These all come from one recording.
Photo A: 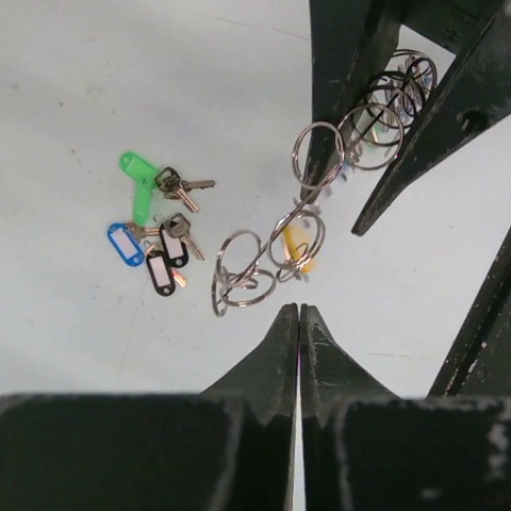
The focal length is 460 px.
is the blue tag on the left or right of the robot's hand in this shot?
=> left
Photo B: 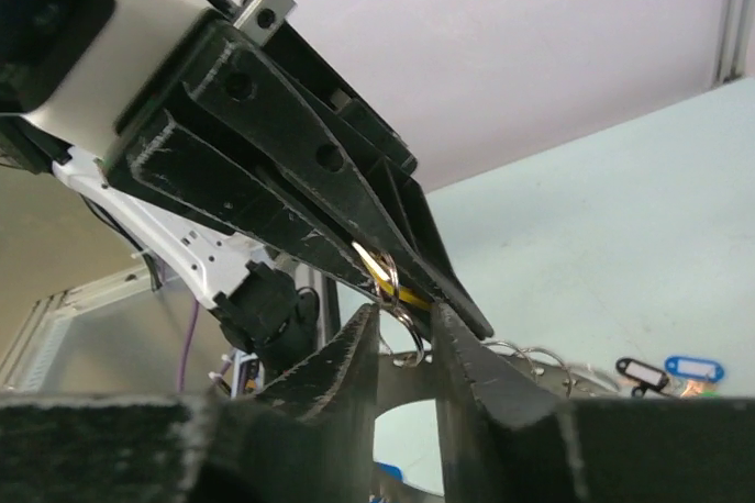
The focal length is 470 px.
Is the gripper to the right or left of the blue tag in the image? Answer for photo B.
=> left
